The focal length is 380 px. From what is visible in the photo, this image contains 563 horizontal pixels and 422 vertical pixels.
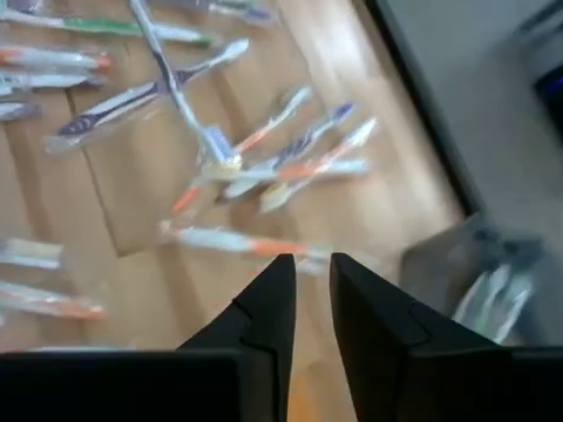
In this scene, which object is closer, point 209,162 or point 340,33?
point 209,162

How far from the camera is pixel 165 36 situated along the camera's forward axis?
32.9 centimetres

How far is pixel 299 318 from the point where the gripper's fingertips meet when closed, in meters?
0.215

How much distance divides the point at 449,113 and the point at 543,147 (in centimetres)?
75.4

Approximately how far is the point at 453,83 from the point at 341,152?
194.4cm

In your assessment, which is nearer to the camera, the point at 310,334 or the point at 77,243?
the point at 77,243

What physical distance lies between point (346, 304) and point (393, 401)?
2.7 cm

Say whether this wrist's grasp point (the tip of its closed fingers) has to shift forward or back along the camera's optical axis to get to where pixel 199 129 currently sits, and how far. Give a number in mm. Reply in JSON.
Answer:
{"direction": "forward", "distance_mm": 167}

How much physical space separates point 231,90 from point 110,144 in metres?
0.119

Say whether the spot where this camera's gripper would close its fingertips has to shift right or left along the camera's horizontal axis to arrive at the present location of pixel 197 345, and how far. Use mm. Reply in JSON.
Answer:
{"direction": "left", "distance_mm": 24}

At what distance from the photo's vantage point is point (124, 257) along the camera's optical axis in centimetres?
26.8

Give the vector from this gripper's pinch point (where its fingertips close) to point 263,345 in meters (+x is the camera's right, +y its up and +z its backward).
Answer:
(-0.014, -0.003, 0.050)

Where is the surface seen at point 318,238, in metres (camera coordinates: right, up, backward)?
(0.033, -0.024, -0.342)

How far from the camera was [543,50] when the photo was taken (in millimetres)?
2542

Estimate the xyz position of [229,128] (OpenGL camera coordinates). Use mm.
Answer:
(-46, 73, -335)

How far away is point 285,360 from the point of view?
0.074 m

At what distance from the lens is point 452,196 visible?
1.434 feet

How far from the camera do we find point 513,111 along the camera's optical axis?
2.179m

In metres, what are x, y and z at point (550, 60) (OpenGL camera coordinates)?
(1.827, 1.023, -2.542)

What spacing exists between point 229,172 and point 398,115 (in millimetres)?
236

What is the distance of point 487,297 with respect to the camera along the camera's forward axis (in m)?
0.345

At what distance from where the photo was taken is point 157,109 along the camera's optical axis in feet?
1.017

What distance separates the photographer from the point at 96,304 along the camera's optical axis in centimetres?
25.1

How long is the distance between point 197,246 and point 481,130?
208.7 centimetres

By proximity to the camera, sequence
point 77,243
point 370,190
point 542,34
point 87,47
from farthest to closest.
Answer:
point 542,34 → point 370,190 → point 87,47 → point 77,243

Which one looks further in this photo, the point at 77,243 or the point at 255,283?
the point at 77,243

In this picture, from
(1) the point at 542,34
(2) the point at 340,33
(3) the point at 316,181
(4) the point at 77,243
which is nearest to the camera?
(4) the point at 77,243
